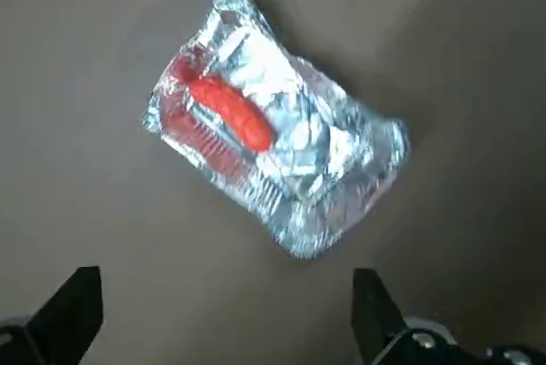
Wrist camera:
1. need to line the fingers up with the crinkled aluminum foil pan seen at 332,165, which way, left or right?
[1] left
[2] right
2
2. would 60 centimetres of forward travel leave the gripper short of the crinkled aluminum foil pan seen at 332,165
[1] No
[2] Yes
1
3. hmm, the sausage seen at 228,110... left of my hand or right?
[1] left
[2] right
1
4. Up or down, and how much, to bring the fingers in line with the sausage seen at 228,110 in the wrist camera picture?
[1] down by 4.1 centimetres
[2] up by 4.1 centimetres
2
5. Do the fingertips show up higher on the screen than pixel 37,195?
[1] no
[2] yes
1
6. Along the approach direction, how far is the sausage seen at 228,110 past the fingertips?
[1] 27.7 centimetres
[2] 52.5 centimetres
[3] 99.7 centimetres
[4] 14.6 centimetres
1
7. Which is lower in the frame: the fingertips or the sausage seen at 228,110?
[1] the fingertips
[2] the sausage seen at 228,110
1
